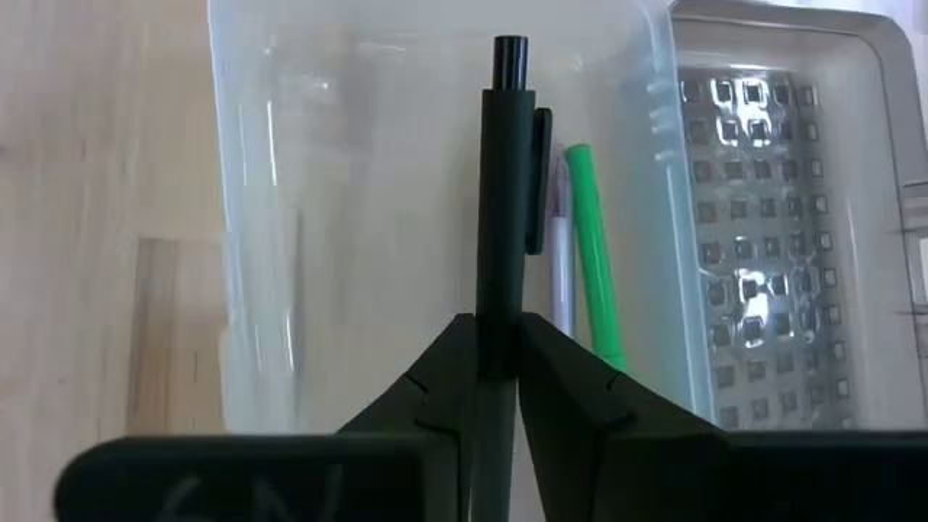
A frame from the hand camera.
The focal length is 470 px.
> If an ultrasonic sensor beside the lens pinged both, which echo would return first: the green pen @ (593, 261) or the black pen @ (502, 203)?
the black pen
> If the camera fired its flash, would the green pen @ (593, 261) catch more of that light than the black pen @ (502, 203)?
no
